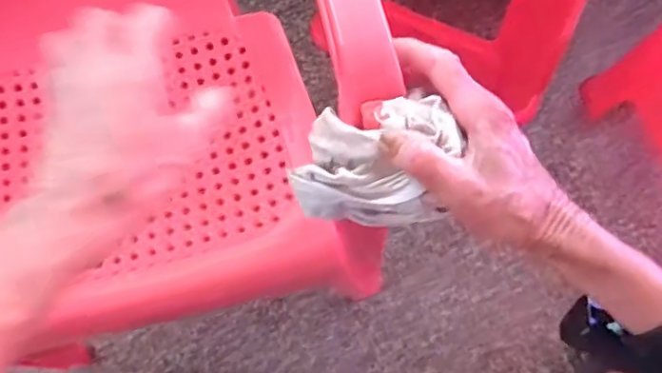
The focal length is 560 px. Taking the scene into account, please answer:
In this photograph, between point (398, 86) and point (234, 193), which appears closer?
point (398, 86)

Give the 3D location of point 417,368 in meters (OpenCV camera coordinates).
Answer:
(0.122, 0.259, 0.802)

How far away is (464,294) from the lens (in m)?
0.845

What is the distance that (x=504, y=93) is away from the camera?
83.9cm

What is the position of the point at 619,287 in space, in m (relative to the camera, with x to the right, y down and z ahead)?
(0.162, 0.057, 0.316)

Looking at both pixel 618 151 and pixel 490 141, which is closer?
pixel 490 141

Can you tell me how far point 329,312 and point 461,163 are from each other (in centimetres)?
55.6

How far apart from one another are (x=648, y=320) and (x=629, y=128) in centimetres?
65.4

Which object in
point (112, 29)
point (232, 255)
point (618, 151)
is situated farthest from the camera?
point (618, 151)

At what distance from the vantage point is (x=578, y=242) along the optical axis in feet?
1.028

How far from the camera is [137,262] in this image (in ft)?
1.587

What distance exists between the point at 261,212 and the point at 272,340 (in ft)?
1.256

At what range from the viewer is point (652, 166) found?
867mm

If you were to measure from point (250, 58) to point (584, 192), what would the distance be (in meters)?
0.615

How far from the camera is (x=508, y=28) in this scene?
2.440 ft

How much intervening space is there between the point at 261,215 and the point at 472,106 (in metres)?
0.227

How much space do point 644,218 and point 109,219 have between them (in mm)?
857

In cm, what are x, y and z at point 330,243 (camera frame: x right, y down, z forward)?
(0.0, 4.8, 47.6)

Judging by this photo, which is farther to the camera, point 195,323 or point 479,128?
point 195,323

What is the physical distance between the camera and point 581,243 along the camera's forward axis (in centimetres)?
31.3

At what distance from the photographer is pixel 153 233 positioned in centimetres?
50.1

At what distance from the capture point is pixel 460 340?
2.684 feet

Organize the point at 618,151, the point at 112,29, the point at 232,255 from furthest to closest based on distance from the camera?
the point at 618,151
the point at 232,255
the point at 112,29
